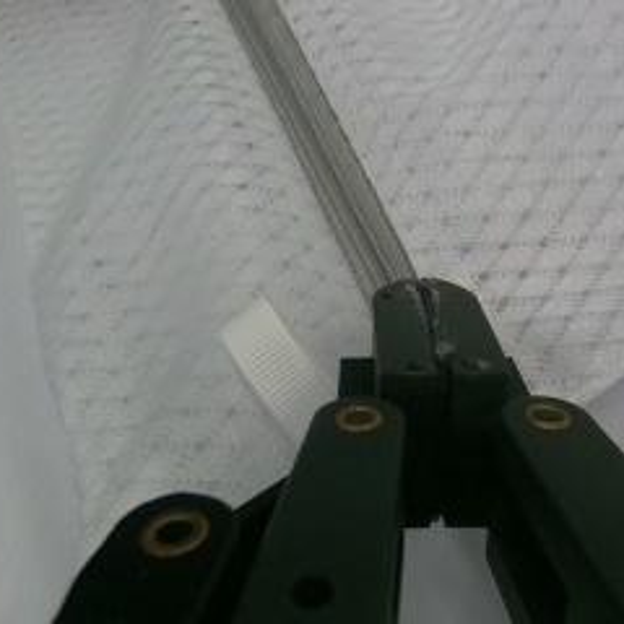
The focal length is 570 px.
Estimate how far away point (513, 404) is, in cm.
7.2
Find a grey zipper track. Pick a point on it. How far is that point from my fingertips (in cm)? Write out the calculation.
Where the fingertips would meet: pixel (431, 344), depth ~ 11.2 cm
Grey zipper track: pixel (323, 157), depth ~ 13.6 cm
Forward = object depth - fingertip depth = 13.6 - 11.2 = 2.4 cm
Right of the fingertips ~ -2.4 cm
Down from the fingertips ~ -4.4 cm
Straight-line distance = sqrt(forward**2 + right**2 + down**2) = sqrt(2.4**2 + (-2.4)**2 + (-4.4)**2) = 5.6 cm
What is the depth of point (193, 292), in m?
0.125
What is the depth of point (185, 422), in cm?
10.2
